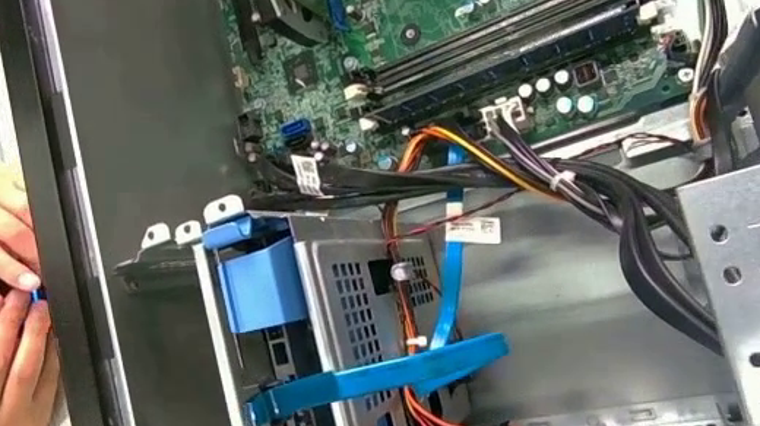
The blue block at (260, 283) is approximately 2.7 cm in width.
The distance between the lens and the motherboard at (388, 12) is 33.0 cm.
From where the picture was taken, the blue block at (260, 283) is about 20.1 cm away.
